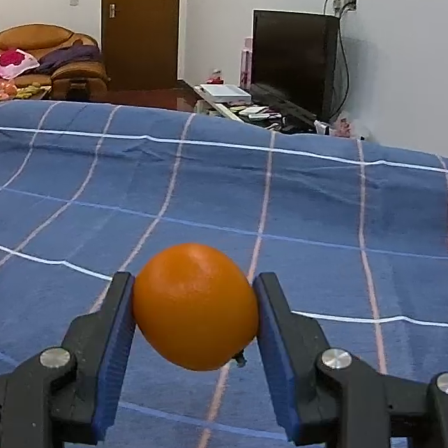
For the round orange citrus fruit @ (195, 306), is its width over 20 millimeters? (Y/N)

Y.

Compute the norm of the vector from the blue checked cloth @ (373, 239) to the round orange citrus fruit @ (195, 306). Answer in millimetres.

Around 267 millimeters.

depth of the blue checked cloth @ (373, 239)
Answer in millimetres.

Looks like 315 millimeters.

